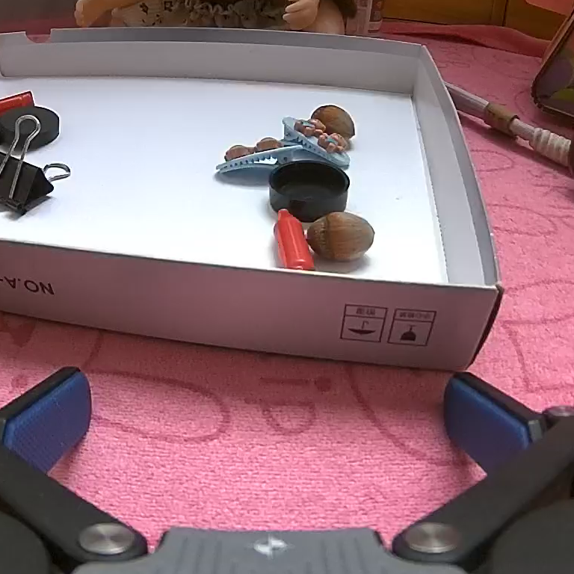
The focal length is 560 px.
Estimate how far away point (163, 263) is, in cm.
15.3
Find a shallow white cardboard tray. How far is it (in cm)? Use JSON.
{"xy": [142, 282], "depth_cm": 15.9}
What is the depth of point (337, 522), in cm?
12.9
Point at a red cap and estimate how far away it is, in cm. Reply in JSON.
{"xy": [293, 238], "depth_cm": 20.5}
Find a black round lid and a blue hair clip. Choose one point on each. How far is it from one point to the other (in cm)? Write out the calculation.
Black round lid: at (307, 187), depth: about 23.2 cm
Blue hair clip: at (285, 149), depth: about 24.8 cm
Gap in the image plane: about 2.1 cm
Depth gap = 24.8 - 23.2 = 1.6 cm
Total distance = sqrt(gap in the image plane^2 + depth gap^2) = sqrt(2.1^2 + 1.6^2) = 2.6 cm
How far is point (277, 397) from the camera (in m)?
0.160
